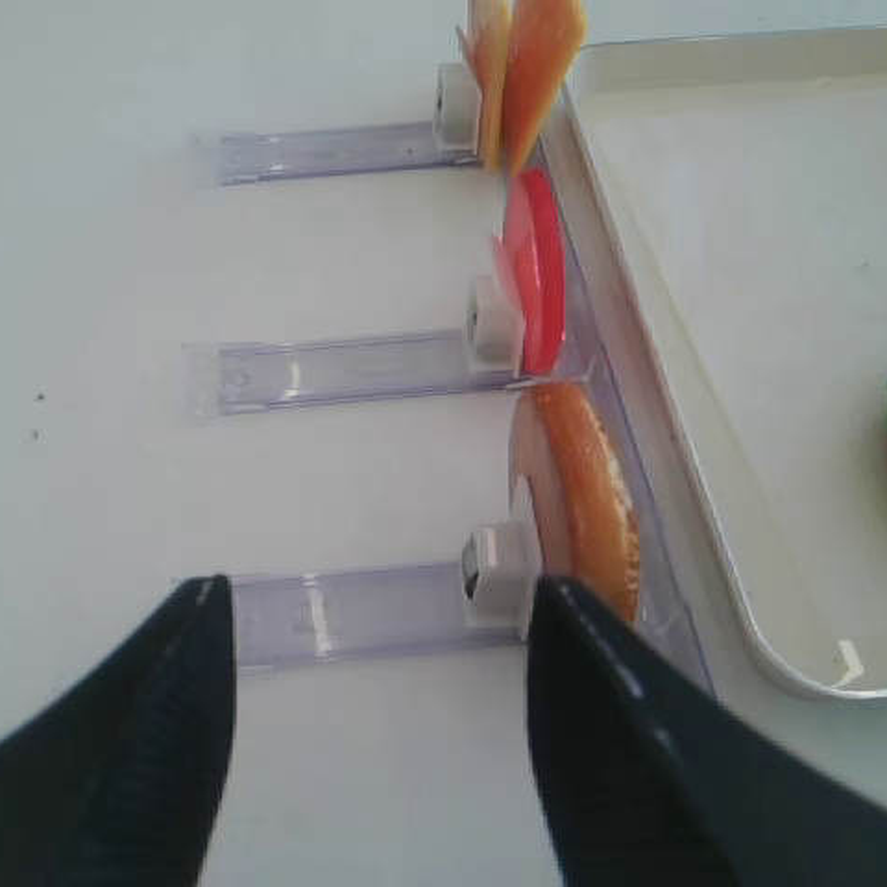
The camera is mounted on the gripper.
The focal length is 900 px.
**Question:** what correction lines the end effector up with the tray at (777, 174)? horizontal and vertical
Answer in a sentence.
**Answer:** Lining the jaws up with the tray at (777, 174) requires a translation of 124 mm to the right and 33 mm up.

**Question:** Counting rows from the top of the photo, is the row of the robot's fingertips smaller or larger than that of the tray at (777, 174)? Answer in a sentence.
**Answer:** The row number is larger for the robot's fingertips.

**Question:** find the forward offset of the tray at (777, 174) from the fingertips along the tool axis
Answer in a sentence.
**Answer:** The forward offset of the tray at (777, 174) from the gripper's fingertips along the tool axis is 181 mm.

